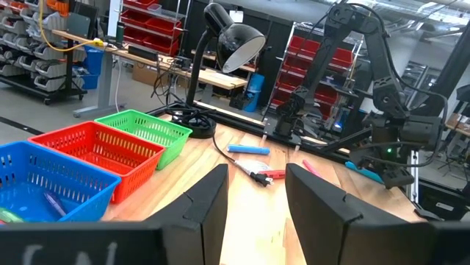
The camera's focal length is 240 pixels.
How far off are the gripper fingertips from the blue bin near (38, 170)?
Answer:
0.347 m
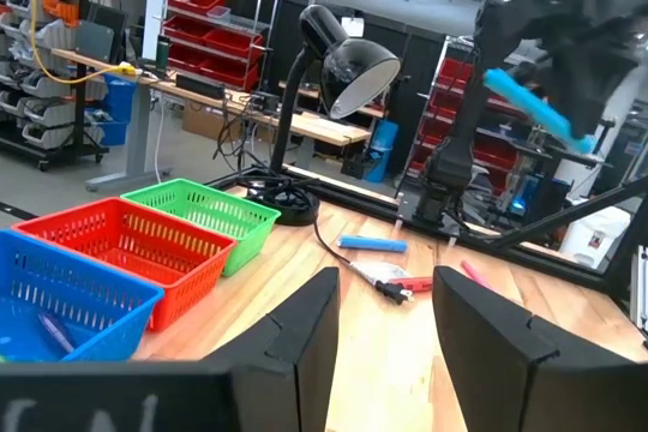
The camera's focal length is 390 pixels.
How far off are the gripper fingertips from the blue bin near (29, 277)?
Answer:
0.347 m
